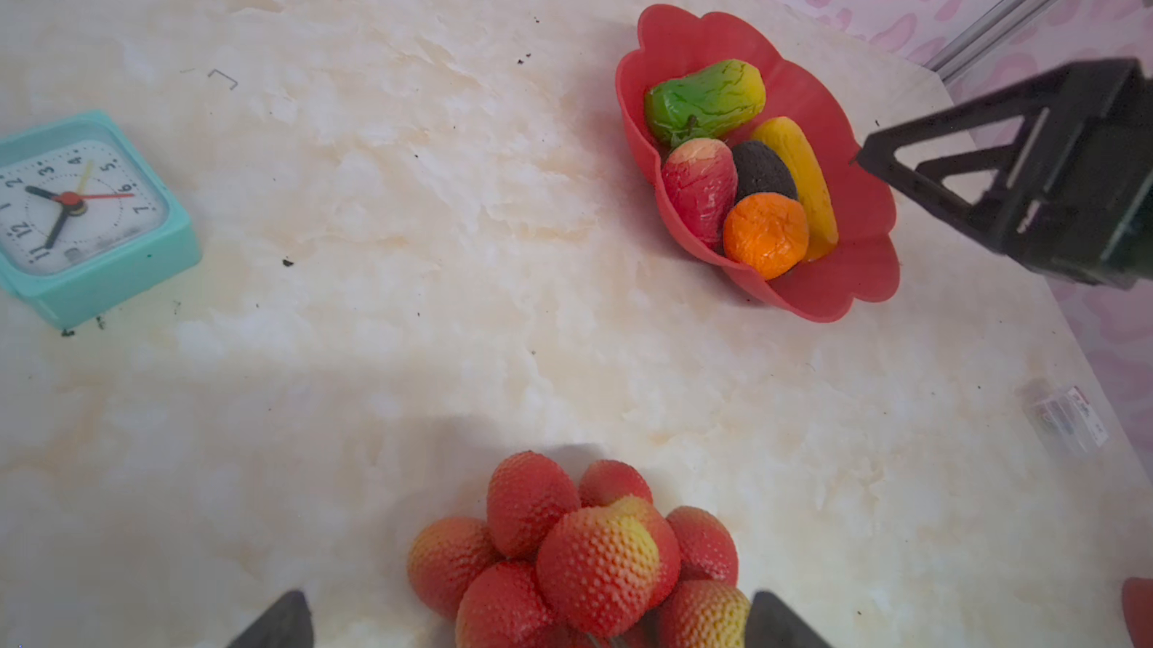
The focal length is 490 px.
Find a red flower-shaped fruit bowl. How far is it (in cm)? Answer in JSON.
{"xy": [685, 43], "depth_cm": 37.6}
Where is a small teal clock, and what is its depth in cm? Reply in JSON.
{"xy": [65, 212], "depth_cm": 18.4}
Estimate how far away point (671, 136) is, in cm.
35.2
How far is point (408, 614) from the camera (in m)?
0.20
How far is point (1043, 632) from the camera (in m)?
0.35
